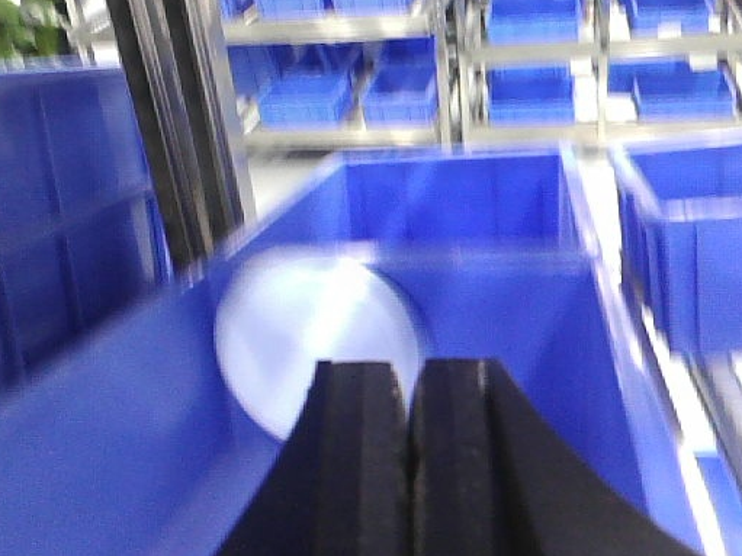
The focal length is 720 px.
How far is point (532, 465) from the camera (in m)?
0.086
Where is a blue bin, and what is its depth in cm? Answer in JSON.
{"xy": [503, 309], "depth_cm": 59.3}
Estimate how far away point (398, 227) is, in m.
1.047
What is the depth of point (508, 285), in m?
0.586
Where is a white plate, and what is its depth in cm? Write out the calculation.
Position in the image: (318, 334)
Endpoints: (217, 360), (410, 307)
Apparent size = √((410 − 217)² + (360 − 307)²) = 200 px
Physical size ≈ 16.8 cm
Distance from the camera = focal length × physical size / apparent size = 720 × 16.8 / 200 = 60.5 cm
